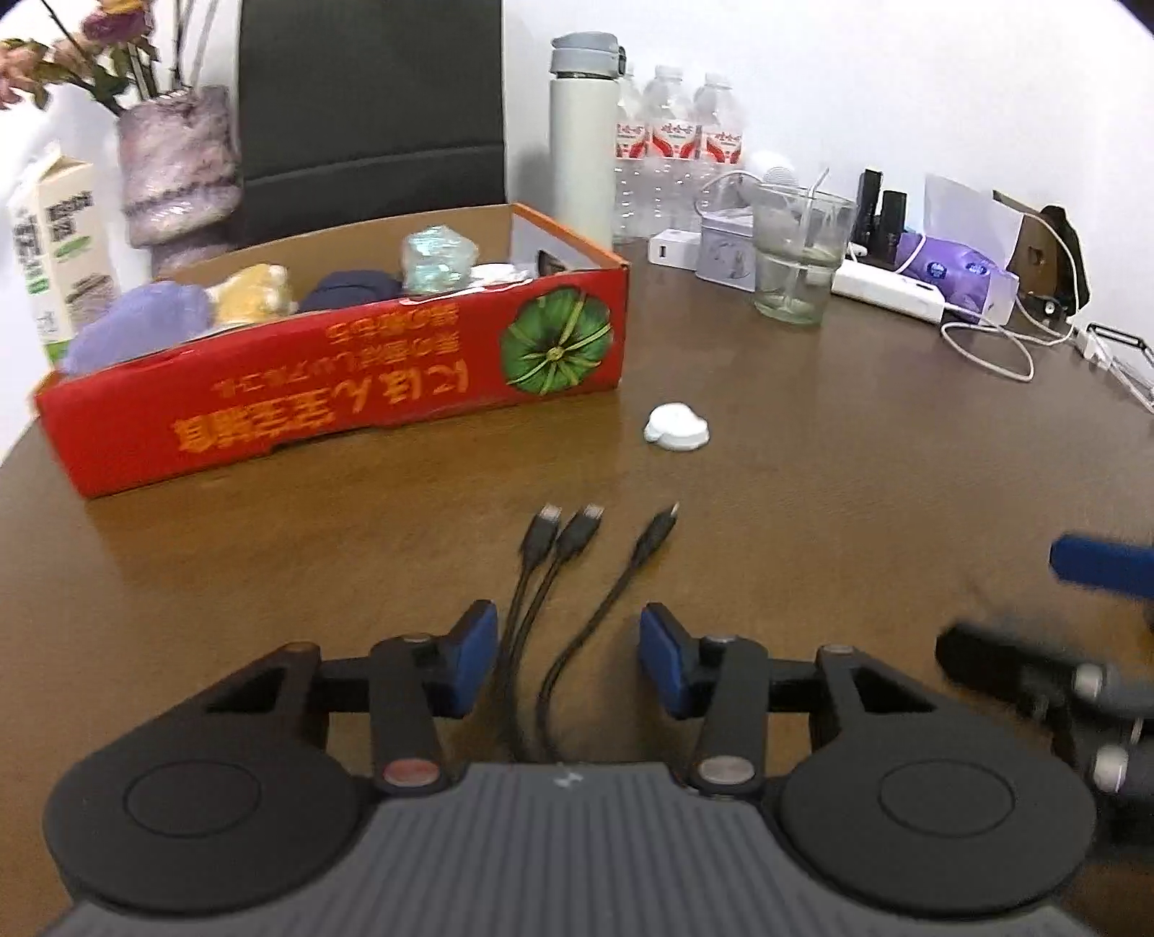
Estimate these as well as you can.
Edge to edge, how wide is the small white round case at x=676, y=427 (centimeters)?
3.1 cm

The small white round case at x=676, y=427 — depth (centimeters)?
25.1 cm

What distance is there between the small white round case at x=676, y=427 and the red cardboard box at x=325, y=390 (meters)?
0.168 m

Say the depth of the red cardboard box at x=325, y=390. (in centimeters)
23.4 cm

